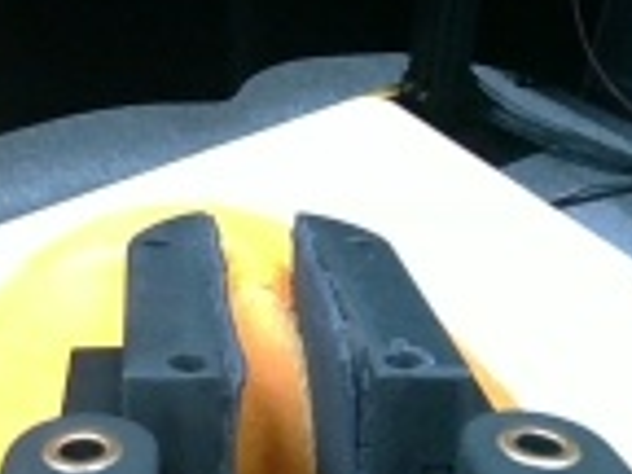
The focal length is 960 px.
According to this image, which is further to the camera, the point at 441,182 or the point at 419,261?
the point at 441,182

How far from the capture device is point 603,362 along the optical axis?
1.732ft

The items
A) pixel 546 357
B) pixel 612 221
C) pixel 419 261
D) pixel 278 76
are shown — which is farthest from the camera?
pixel 278 76

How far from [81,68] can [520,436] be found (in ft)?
5.204

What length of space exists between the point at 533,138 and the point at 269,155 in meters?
1.263

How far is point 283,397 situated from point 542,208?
21.76 inches

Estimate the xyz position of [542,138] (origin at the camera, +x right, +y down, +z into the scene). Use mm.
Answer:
(408, -183, 1845)

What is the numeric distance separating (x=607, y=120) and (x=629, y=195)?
0.484 feet

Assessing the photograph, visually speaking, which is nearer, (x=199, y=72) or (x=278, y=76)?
(x=199, y=72)

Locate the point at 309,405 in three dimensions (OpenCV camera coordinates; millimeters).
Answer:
(-1, 17, 97)

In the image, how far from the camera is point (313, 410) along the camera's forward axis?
0.095 metres

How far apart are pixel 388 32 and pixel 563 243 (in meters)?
1.315

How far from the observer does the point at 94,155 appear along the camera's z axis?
1.648m

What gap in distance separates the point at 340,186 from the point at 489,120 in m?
1.285

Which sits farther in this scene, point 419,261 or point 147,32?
point 147,32

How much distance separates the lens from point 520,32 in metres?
1.772

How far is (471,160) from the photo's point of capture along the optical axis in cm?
66.9

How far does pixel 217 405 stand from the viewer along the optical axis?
76 mm

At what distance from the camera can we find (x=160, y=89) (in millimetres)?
1677

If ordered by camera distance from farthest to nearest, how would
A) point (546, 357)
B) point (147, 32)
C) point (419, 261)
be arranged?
1. point (147, 32)
2. point (419, 261)
3. point (546, 357)

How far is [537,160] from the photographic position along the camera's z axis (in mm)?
1835

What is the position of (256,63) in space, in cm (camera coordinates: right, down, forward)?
(-11.3, -31.8, 174.9)

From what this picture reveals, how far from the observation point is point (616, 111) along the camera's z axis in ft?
5.876
